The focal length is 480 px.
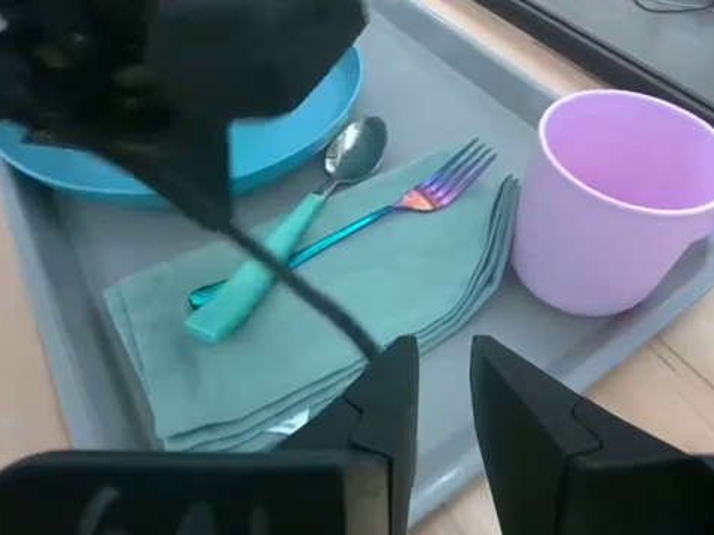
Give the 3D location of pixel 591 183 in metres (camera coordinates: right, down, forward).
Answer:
(0.128, -0.046, 0.254)

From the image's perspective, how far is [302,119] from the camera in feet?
1.182

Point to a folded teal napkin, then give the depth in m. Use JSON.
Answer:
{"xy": [365, 297], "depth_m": 0.270}

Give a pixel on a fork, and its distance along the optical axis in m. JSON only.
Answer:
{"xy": [396, 201], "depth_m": 0.312}

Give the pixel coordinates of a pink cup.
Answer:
[634, 193]

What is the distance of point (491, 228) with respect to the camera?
29.5 centimetres

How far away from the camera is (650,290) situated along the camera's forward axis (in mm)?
237

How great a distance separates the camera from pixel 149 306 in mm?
267

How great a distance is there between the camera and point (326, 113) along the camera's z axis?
1.187ft

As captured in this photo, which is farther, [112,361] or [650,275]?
[112,361]

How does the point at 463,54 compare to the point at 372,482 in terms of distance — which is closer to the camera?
the point at 372,482

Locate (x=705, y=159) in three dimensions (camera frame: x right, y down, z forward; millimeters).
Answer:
(165, -51, 214)

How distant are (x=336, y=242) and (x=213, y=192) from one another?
9.1 cm

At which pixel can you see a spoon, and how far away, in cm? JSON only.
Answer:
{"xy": [298, 223], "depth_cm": 29.5}

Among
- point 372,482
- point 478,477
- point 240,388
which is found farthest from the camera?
point 240,388

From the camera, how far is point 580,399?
2.83 inches

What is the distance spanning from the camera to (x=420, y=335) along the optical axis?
0.832 ft

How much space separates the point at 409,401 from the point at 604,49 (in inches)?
17.60

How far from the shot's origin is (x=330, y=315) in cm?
26.3

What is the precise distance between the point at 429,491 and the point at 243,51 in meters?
0.173

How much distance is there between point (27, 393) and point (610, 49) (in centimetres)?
48.6
